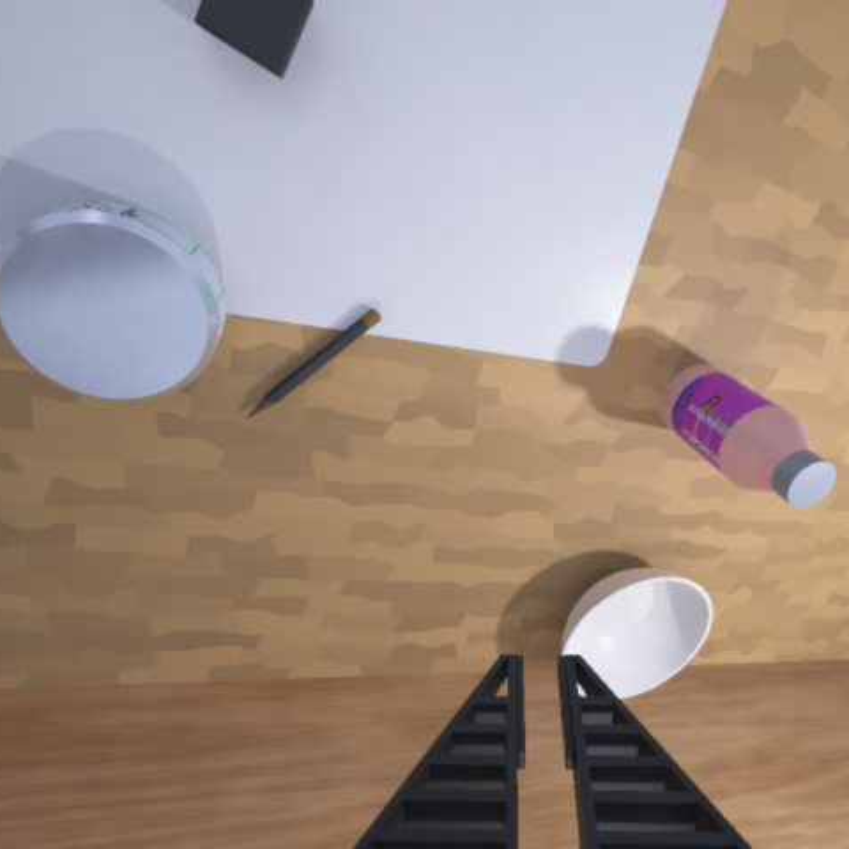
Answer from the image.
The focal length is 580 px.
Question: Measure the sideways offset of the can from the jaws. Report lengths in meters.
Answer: left: 0.177m

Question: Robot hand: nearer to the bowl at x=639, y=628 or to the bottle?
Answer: the bottle

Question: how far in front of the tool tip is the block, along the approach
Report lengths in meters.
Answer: about 0.163m

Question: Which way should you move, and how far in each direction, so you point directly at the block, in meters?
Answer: left: 0.104m / up: 0.148m

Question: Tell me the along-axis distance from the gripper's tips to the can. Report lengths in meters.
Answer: about 0.142m

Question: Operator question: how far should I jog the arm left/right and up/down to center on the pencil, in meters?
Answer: left: 0.109m / up: 0.005m

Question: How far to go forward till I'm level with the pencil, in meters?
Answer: about 0.195m

